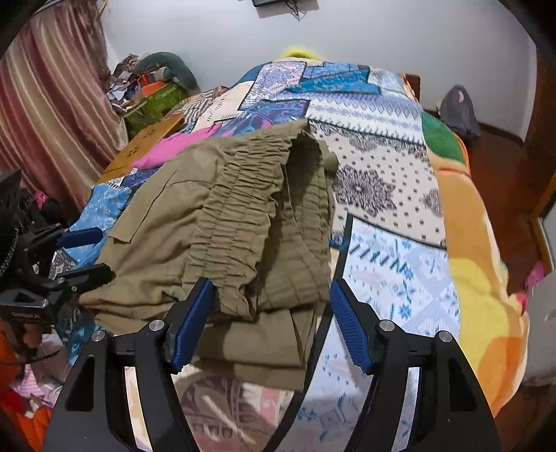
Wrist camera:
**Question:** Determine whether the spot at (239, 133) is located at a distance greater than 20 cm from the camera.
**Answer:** Yes

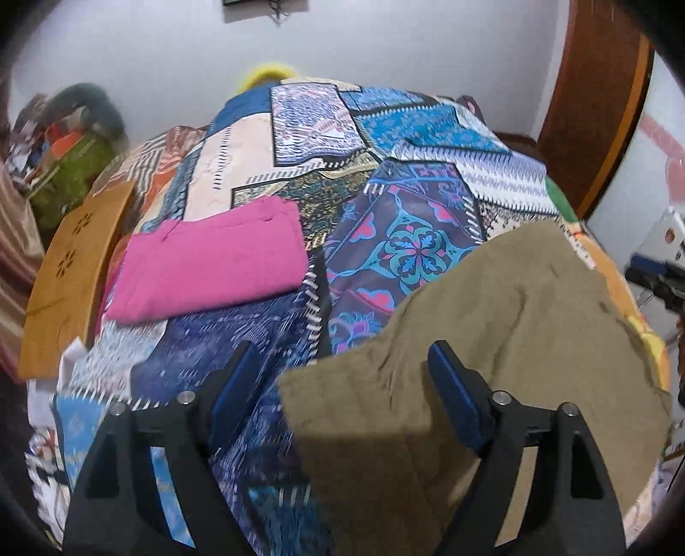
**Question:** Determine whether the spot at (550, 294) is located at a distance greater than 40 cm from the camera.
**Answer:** No

